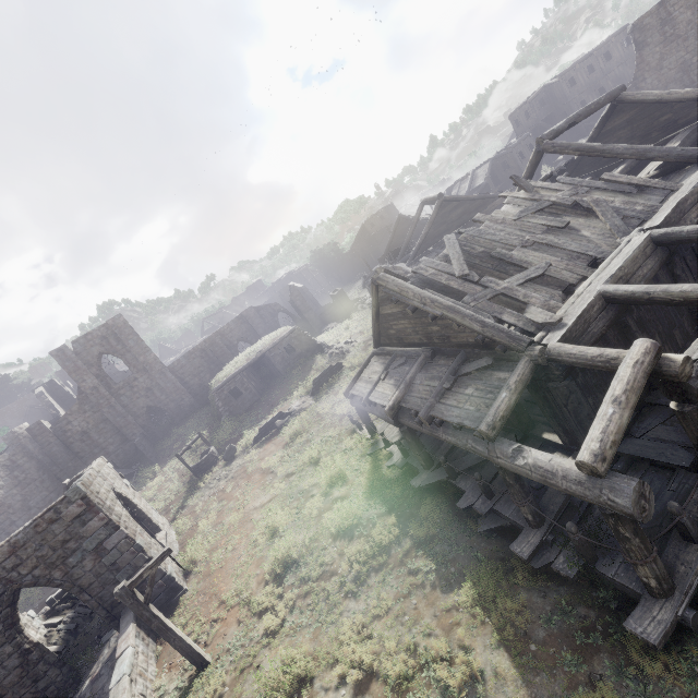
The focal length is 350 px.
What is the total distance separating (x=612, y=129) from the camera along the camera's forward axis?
15859 millimetres

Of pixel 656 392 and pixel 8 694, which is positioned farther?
pixel 8 694

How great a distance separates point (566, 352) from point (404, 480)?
298 inches

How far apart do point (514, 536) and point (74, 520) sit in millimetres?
14103

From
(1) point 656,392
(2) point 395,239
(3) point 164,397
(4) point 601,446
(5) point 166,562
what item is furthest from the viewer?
(2) point 395,239

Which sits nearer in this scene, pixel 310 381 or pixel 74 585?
pixel 74 585

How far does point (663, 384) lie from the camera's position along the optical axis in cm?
624

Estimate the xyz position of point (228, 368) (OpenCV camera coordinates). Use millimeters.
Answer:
(-9696, 1536, 28078)

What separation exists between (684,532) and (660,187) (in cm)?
982

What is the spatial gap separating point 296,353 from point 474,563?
73.2 feet

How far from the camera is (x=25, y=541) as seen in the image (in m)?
11.4

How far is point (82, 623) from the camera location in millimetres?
14906

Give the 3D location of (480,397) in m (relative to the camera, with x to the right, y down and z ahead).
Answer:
(3.25, 1.20, 8.64)

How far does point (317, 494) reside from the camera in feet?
47.6

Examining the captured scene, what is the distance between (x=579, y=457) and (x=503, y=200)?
77.5 feet

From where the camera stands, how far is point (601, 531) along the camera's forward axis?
7207 mm

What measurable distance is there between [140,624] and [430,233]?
83.1 ft

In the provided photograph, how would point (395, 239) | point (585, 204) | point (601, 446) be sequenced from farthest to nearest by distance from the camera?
point (395, 239), point (585, 204), point (601, 446)

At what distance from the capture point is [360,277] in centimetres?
7694

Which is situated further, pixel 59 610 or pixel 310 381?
pixel 310 381

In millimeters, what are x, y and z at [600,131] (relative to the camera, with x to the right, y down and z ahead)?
(11683, -10111, 16219)

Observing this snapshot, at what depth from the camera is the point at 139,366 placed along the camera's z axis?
102 ft

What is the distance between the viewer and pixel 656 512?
6750 mm
